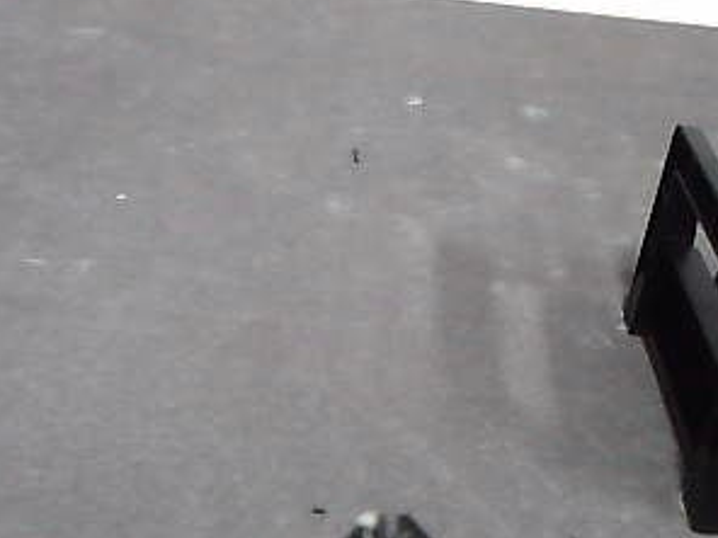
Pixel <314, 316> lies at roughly 39.8 cm from the camera.
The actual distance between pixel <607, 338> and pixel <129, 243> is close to 18.6 cm.
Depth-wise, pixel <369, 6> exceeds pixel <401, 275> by 29.9 cm.
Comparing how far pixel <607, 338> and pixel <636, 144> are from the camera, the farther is pixel <636, 144>.
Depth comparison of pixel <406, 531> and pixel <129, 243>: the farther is pixel <129, 243>.
